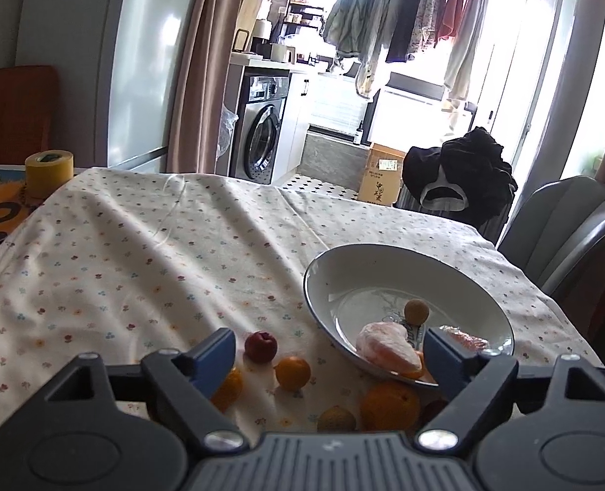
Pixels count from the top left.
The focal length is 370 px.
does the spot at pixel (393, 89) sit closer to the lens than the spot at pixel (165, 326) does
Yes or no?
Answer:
no
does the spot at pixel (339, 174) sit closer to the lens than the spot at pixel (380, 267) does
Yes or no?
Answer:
no
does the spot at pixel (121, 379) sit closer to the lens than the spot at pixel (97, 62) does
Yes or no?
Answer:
yes
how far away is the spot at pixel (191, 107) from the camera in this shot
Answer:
47.0 in
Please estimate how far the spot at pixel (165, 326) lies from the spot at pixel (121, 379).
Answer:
8.2 in
